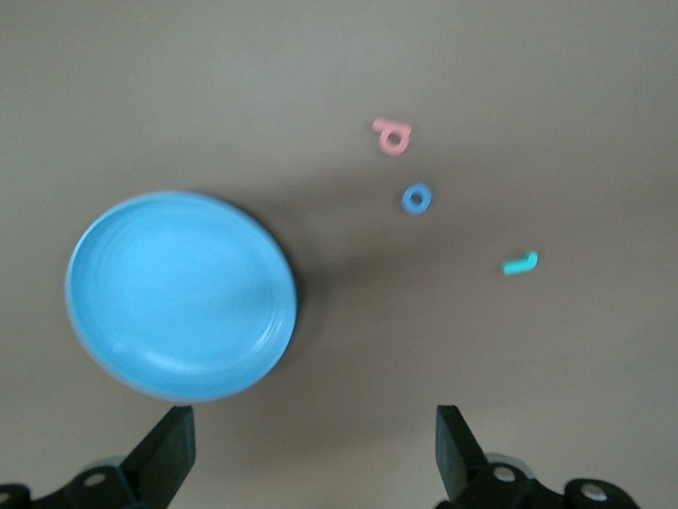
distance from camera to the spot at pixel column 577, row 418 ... 45 cm.
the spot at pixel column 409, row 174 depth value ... 36 cm.
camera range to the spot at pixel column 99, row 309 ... 37 cm.
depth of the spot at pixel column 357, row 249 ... 38 cm.
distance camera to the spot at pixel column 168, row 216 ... 35 cm.
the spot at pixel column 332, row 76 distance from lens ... 33 cm.
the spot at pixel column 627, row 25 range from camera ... 33 cm.
